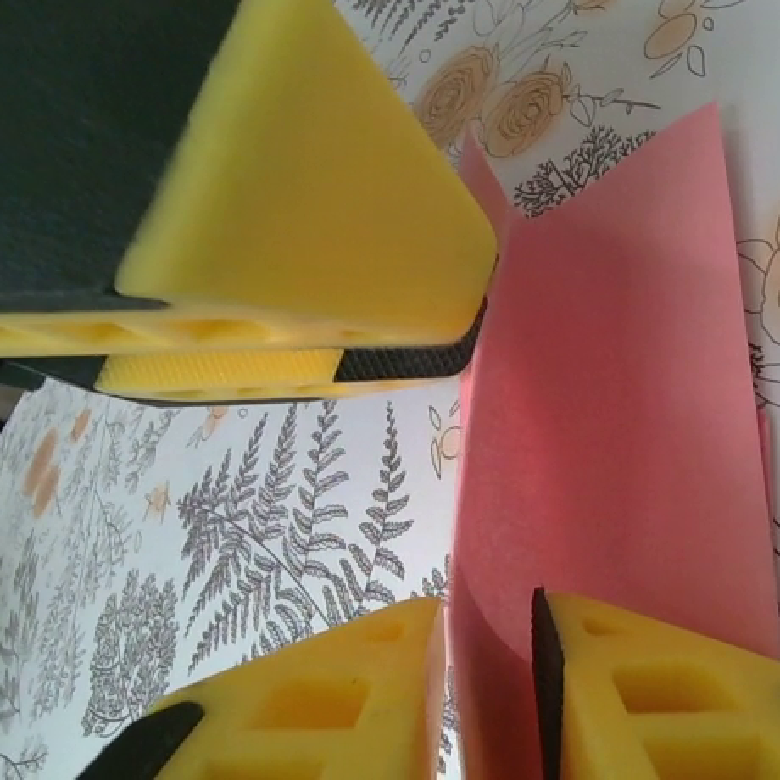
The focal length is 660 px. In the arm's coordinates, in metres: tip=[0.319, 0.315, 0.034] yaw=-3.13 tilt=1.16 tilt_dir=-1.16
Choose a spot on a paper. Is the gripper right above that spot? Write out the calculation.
Paper: pixel (611, 487)
Going straight down, the gripper lands at: (579, 644)
Gap right in the picture ≈ 0.010 m
Gap up in the picture ≈ 0.023 m
Picture right, in the arm's axes = (cos(yaw), sin(yaw)) = (cos(-3.13), sin(-3.13)) = (-1.000, -0.012)
Picture up, in the arm's axes = (-sin(yaw), cos(yaw)) = (0.012, -1.000)
Move = gap right × picture right + gap up × picture up = 0.010 × (-1.000, -0.012) + 0.023 × (0.012, -1.000) = (-0.010, -0.023) m
Target = tip + move = (0.319, 0.315) + (-0.010, -0.023) = (0.309, 0.292) m
Length of the move = √((-0.010)² + (-0.023)²) = 0.025 m
Lined up (within 0.02 m)? 0.025 ≥ 0.02, so no
